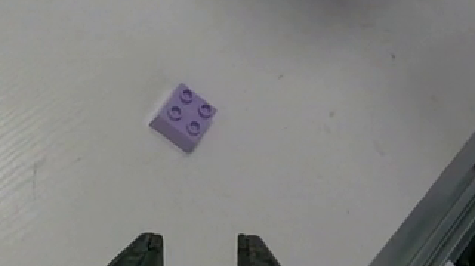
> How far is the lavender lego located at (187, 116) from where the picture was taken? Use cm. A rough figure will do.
39
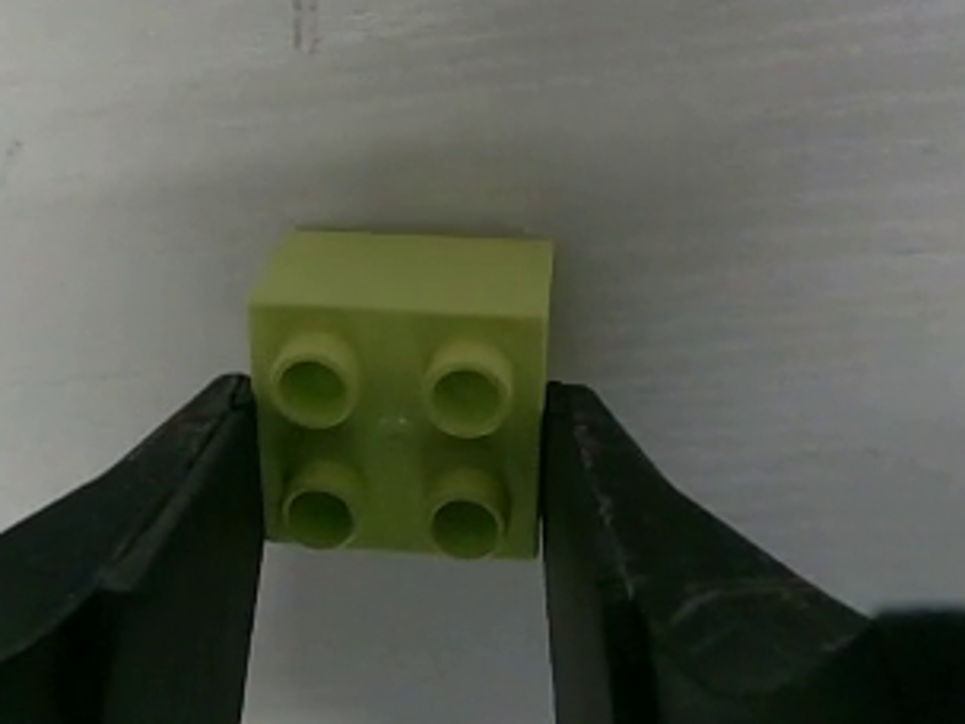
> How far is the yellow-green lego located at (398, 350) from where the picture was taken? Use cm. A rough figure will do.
13
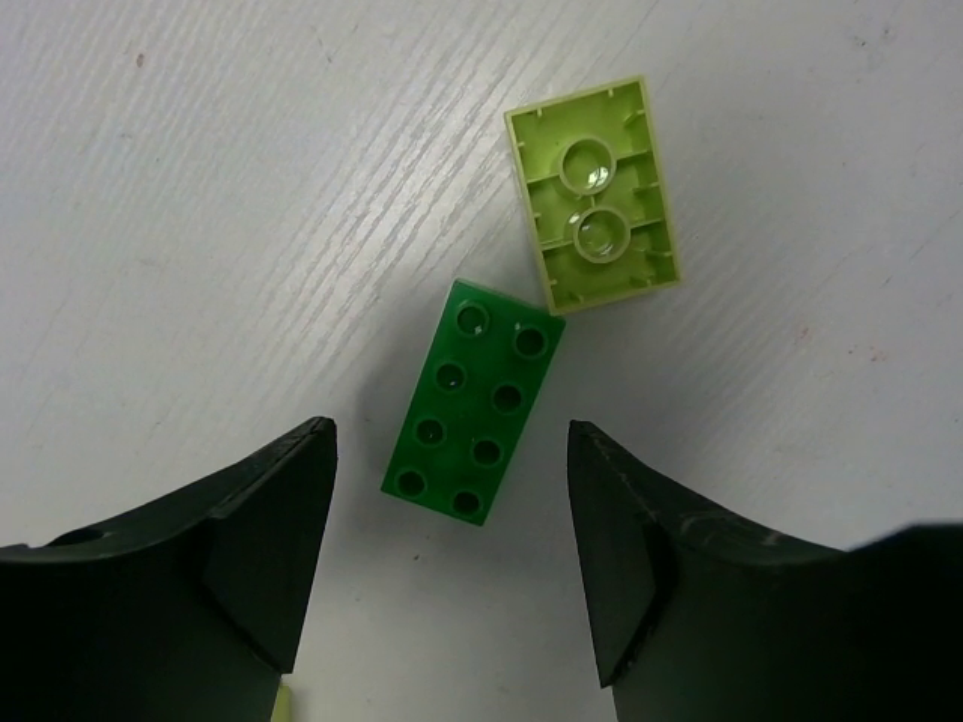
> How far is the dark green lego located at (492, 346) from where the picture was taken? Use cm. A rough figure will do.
16
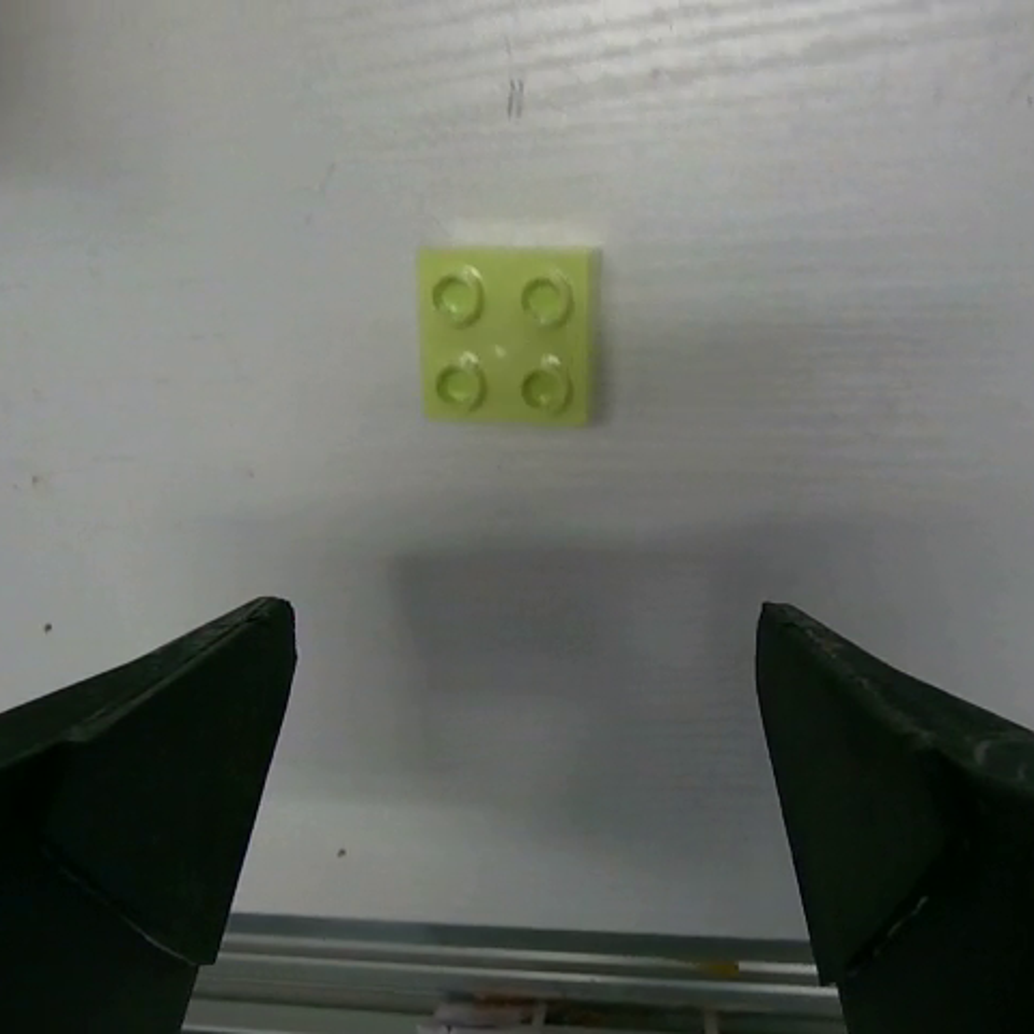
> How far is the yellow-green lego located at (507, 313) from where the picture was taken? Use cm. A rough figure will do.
15
